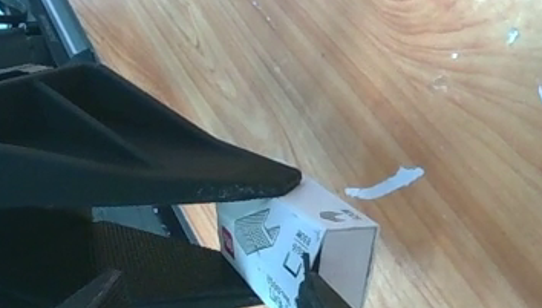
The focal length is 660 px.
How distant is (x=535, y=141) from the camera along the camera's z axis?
13.9 centimetres

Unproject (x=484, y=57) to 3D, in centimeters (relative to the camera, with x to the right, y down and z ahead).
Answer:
(4.6, -2.1, 14.8)

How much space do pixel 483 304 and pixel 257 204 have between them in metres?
0.060

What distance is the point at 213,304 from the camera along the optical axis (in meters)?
0.177

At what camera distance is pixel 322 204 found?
0.533 feet

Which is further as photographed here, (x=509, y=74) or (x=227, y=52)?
(x=227, y=52)

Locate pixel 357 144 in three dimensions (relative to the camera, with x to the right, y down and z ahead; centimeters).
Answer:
(2.4, -0.2, 18.9)

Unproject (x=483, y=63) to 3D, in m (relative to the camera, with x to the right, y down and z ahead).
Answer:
(0.046, -0.020, 0.148)

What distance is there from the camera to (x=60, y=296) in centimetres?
17.3

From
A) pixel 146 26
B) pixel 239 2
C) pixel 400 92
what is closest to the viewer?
pixel 400 92

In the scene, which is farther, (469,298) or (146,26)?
(146,26)

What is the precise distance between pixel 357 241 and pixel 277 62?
8.6cm

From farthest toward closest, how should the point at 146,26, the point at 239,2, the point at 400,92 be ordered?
the point at 146,26, the point at 239,2, the point at 400,92

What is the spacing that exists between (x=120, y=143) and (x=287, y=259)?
2.16 inches

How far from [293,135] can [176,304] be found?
2.79 inches

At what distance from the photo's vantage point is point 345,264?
152mm

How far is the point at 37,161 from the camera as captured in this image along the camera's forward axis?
0.506 feet

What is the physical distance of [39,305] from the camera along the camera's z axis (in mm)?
168

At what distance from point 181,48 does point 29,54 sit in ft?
0.703

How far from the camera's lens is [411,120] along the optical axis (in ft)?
0.556

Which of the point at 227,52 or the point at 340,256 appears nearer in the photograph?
the point at 340,256

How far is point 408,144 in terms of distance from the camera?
0.171m
